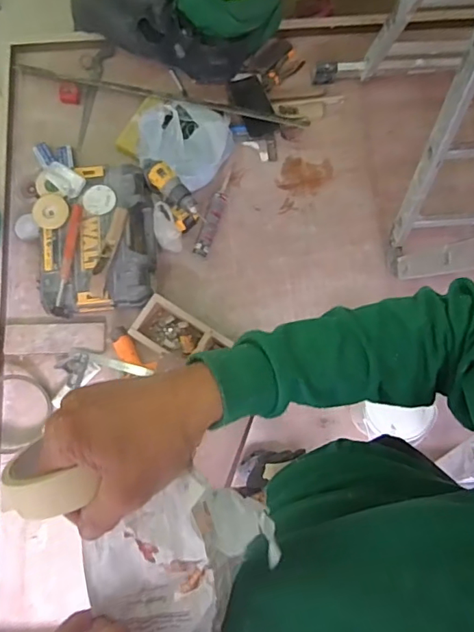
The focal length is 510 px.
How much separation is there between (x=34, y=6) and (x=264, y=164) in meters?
1.529

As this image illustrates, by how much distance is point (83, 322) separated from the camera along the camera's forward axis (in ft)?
5.099

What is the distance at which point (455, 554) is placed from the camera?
0.825 ft

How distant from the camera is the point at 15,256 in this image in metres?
1.599

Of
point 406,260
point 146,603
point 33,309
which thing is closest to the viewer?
point 146,603

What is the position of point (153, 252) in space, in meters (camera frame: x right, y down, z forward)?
(-0.252, -0.192, 1.537)

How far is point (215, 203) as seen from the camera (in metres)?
1.594

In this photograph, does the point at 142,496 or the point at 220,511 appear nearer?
the point at 142,496

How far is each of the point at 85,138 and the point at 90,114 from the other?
0.265 ft

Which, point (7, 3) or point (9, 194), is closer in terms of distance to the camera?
point (9, 194)

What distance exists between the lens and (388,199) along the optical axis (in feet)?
5.274

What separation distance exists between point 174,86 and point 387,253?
0.897 meters

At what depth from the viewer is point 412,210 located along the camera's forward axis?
1.333m

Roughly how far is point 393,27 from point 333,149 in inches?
15.03

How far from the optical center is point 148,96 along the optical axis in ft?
5.444

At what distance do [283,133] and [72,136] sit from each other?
0.693m

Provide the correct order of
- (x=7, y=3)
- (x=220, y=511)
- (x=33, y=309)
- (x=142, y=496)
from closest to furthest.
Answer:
1. (x=142, y=496)
2. (x=220, y=511)
3. (x=33, y=309)
4. (x=7, y=3)

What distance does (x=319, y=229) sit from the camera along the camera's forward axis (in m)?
1.562

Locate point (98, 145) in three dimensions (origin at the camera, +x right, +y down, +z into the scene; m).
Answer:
(-0.446, -0.550, 1.639)

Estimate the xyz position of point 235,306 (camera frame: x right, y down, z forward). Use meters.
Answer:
(-0.005, -0.030, 1.625)

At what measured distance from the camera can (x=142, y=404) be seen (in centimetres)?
29.7

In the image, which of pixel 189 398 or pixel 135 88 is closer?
pixel 189 398

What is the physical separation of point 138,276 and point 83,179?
1.124 feet
